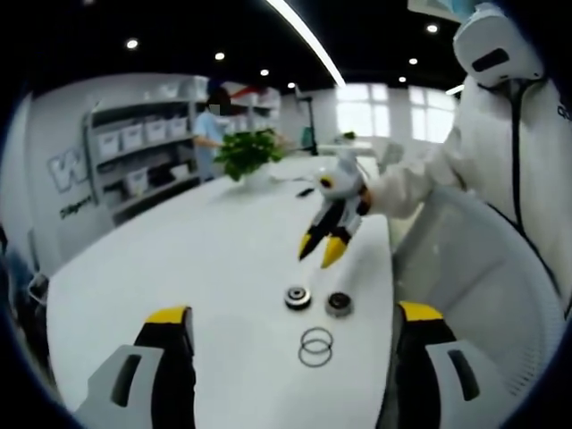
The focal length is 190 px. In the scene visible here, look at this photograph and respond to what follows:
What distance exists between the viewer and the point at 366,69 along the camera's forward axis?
10.210ft

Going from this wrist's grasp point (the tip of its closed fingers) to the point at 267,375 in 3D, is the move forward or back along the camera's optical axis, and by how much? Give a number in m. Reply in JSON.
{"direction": "forward", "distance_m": 0.062}

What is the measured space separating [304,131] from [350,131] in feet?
7.645

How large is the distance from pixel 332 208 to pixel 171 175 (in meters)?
2.543

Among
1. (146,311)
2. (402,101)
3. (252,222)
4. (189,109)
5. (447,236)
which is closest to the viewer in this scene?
(447,236)

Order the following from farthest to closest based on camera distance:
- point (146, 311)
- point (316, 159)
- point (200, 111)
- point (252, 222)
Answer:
point (200, 111)
point (316, 159)
point (252, 222)
point (146, 311)

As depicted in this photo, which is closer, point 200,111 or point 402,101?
point 200,111

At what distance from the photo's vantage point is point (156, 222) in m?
0.707

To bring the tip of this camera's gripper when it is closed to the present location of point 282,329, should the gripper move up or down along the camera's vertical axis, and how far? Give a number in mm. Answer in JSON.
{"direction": "down", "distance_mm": 102}

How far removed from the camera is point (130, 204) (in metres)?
1.536

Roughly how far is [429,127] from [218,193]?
5.117 m

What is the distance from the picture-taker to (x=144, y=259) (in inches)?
17.13

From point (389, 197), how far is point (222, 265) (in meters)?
0.380

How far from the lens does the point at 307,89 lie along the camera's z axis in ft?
14.364

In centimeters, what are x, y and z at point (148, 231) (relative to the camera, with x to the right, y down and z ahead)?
(-58.0, 5.0, 62.0)

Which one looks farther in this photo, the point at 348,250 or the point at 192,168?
the point at 192,168

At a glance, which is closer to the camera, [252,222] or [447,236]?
[447,236]

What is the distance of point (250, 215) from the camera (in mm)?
646

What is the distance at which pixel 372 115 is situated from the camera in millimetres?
4007

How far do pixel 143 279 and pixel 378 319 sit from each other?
20.36 inches

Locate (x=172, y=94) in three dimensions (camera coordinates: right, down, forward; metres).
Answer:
(-1.501, -1.587, 1.664)

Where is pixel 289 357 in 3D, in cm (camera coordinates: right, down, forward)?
(-0.2, 18.1, 20.3)

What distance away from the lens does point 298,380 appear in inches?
6.70

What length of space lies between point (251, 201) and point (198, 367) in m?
0.669

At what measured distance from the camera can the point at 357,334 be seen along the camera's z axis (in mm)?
221

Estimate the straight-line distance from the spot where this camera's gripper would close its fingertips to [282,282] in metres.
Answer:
0.234

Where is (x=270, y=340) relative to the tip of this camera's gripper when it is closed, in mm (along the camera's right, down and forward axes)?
(-32, 113, 113)
